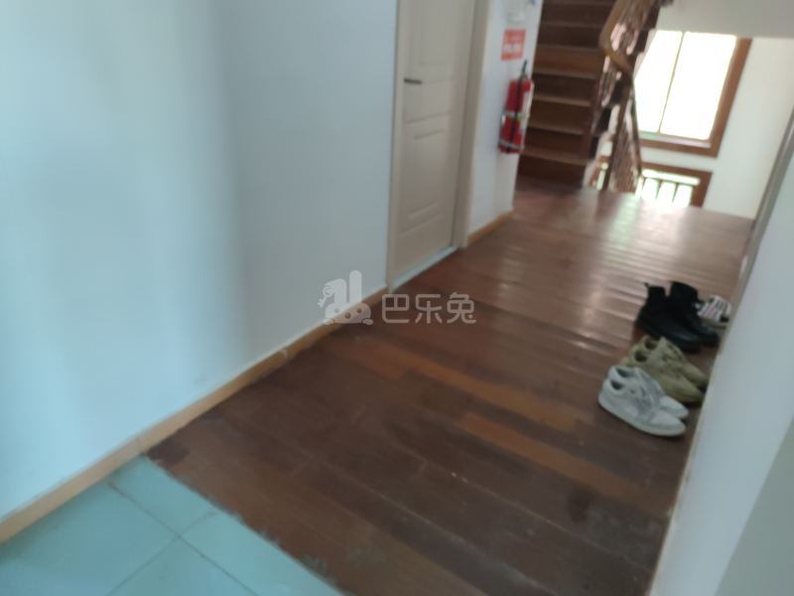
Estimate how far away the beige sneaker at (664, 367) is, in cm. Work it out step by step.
Edge pixels: (632, 345), (704, 394)
Real size parallel to the image plane ≈ 33.3 cm
Apparent size = √((704 - 632)² + (394 - 345)²) = 87 px
Focal length ≈ 550 px
Distance from the camera = focal length × real size / apparent size = 550 × 33.3 / 87 = 210.5 cm
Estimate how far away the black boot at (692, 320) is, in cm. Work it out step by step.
Edge pixels: (673, 281), (707, 346)
Real size parallel to the image plane ≈ 32.8 cm
Apparent size = √((707 - 673)² + (346 - 281)²) = 73 px
Distance from the camera = focal length × real size / apparent size = 550 × 32.8 / 73 = 247.1 cm
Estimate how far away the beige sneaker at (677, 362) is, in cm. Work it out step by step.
Edge pixels: (641, 337), (708, 379)
Real size parallel to the image plane ≈ 31.5 cm
Apparent size = √((708 - 641)² + (379 - 337)²) = 79 px
Distance from the camera = focal length × real size / apparent size = 550 × 31.5 / 79 = 219.3 cm
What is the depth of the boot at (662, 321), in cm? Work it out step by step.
Edge pixels: (645, 284), (693, 353)
Real size parallel to the image plane ≈ 34.1 cm
Apparent size = √((693 - 645)² + (353 - 284)²) = 84 px
Distance from the camera = focal length × real size / apparent size = 550 × 34.1 / 84 = 223.3 cm
